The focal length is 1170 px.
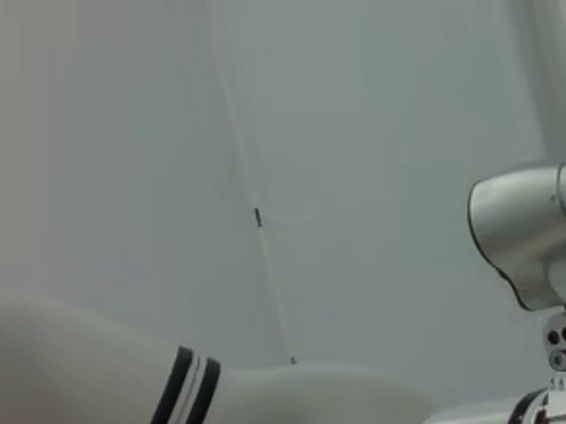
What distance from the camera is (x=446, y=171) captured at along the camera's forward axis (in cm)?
120.8

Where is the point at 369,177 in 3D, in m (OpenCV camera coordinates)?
(0.090, -0.037, 1.226)

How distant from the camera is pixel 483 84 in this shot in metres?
1.219

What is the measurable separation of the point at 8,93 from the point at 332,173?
0.372 metres

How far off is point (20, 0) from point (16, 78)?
0.287ft

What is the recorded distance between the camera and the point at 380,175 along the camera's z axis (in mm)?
1223

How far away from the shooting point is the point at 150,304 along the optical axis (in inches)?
50.16

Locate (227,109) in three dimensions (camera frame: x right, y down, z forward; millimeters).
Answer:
(-59, -112, 1292)

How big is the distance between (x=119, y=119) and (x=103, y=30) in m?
0.102

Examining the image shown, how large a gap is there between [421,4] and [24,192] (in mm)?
475

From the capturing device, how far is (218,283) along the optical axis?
126.3 centimetres

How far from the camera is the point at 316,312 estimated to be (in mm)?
1213

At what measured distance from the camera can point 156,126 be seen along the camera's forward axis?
130.4 cm

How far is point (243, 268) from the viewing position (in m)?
1.259

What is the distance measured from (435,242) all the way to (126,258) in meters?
0.335

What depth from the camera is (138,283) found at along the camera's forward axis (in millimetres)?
1280

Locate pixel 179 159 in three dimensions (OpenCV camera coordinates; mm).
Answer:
(-111, -57, 1294)

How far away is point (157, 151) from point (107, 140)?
57 millimetres
